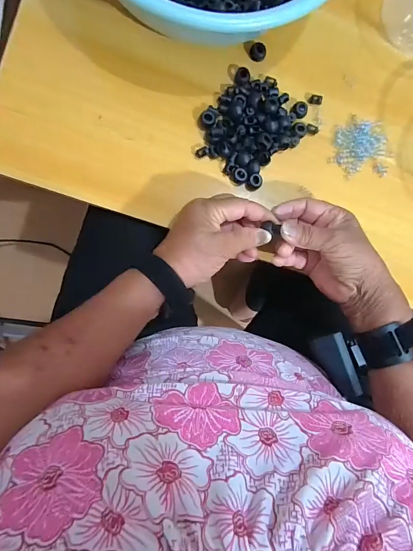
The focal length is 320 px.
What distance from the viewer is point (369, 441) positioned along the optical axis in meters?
0.194

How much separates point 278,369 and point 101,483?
0.589 ft

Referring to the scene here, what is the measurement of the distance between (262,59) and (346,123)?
12.2 centimetres

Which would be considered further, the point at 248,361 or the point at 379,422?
the point at 248,361

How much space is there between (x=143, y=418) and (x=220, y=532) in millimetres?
74

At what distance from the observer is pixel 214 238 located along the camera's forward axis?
30.6 cm

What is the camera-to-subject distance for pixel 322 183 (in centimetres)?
38.1

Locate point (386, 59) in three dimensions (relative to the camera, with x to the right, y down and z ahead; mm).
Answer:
(217, -259, 381)

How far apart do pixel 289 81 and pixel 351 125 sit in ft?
0.291

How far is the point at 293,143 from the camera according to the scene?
0.366m

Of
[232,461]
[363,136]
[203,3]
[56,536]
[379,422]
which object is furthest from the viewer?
[363,136]

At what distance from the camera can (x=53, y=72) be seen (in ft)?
1.136

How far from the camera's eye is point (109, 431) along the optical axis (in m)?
0.185

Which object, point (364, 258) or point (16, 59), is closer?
point (364, 258)

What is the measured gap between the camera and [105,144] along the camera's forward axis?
0.353 meters

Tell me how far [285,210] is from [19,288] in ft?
2.452

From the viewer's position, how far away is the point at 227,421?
7.94 inches

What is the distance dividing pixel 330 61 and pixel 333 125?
7.3 centimetres

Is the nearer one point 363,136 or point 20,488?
point 20,488

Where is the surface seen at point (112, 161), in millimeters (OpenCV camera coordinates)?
(-100, -121, 354)

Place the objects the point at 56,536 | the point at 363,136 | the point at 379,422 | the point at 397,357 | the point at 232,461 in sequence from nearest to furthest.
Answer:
the point at 56,536 → the point at 232,461 → the point at 379,422 → the point at 397,357 → the point at 363,136

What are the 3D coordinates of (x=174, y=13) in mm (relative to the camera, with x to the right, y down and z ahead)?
(-28, -231, 292)

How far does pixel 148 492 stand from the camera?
15.6 centimetres
